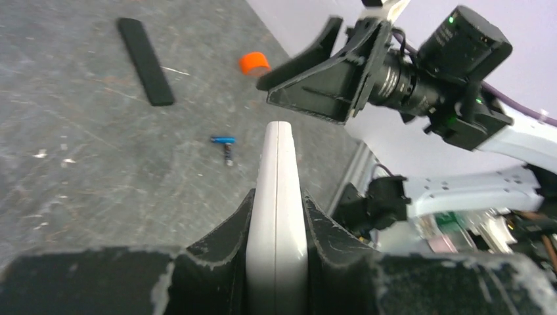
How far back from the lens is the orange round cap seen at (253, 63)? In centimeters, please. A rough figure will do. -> About 59 cm
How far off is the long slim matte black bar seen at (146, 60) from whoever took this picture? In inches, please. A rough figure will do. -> About 17 in
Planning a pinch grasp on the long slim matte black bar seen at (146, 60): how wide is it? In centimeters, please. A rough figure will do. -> About 4 cm
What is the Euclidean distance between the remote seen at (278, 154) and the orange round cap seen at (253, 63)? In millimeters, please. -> About 496 mm
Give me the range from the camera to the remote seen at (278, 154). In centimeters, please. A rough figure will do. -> About 14 cm
